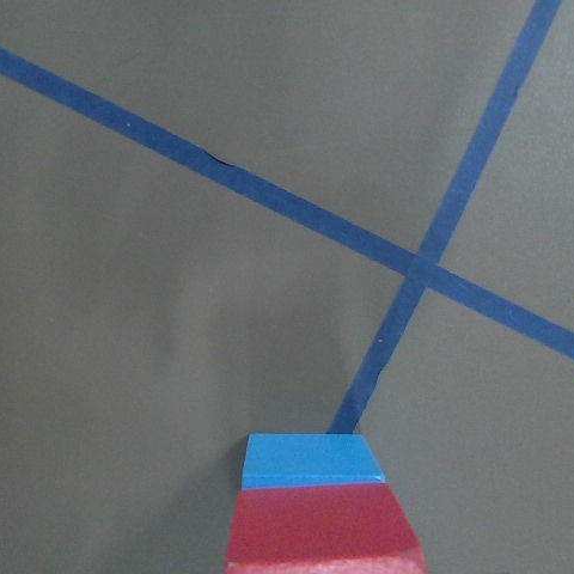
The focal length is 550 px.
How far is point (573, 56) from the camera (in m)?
0.23
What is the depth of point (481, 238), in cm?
23.3
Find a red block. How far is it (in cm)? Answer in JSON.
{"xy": [282, 532], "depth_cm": 15.3}
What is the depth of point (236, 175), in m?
0.23
